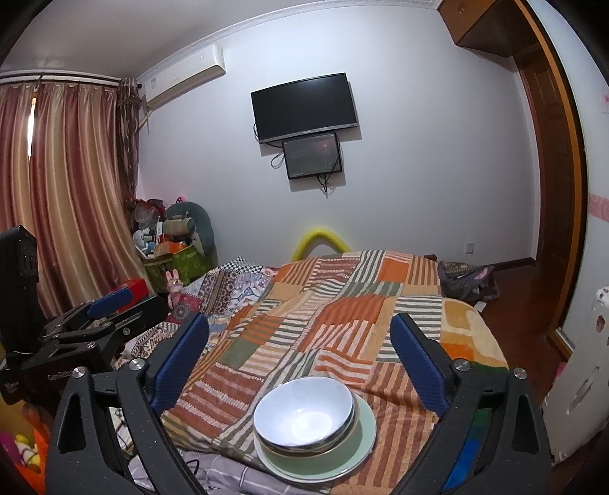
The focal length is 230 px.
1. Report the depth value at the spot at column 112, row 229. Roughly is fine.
Roughly 57 inches.
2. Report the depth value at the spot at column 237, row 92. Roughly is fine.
Roughly 61 inches.
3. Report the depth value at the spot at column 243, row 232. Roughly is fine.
Roughly 76 inches.
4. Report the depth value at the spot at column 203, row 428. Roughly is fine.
Roughly 13 inches.
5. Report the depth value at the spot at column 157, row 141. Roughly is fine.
Roughly 71 inches.
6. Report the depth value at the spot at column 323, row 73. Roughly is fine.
Roughly 54 inches.
